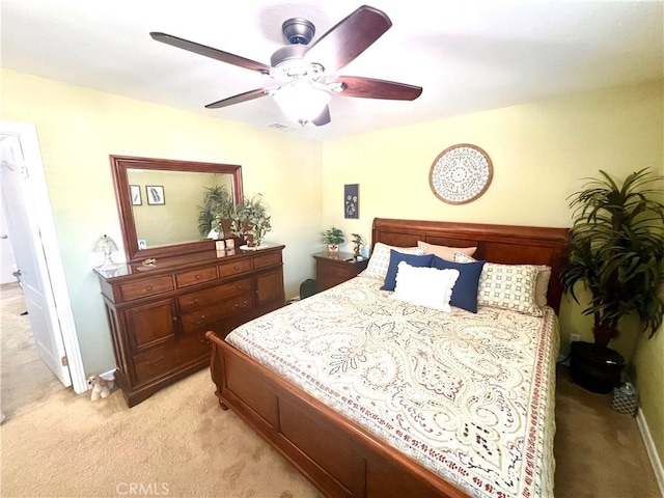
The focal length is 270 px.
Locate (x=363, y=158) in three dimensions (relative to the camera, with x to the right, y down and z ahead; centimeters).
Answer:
(42, -120, 359)

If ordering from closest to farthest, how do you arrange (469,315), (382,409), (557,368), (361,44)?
(361,44) < (382,409) < (469,315) < (557,368)

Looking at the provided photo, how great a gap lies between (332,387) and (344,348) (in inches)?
12.4

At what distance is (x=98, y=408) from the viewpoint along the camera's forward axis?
2088 millimetres

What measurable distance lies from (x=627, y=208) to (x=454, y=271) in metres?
1.30

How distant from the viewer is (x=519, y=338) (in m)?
1.77

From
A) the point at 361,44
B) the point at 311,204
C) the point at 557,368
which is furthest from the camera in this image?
the point at 311,204

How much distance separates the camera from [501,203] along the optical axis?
2.68 m

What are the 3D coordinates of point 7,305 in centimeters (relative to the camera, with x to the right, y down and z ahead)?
(-471, 82, 393)

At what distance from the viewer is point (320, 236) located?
420 cm

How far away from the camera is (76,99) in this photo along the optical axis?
203cm

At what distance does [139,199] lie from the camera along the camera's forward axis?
244cm

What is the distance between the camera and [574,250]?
2.18 meters

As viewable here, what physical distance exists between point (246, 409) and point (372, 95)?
7.06ft

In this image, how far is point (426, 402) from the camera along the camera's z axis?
48.7 inches

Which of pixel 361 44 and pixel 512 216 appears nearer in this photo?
pixel 361 44

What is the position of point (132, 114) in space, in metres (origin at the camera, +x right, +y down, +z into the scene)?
(-1.69, -1.14, 2.29)

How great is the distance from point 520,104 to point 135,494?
3970 millimetres

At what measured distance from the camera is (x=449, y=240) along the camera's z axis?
2.92 metres

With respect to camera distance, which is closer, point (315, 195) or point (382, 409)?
point (382, 409)

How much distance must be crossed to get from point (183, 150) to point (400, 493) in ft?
9.87

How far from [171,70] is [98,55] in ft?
1.23

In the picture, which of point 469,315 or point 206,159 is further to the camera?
point 206,159
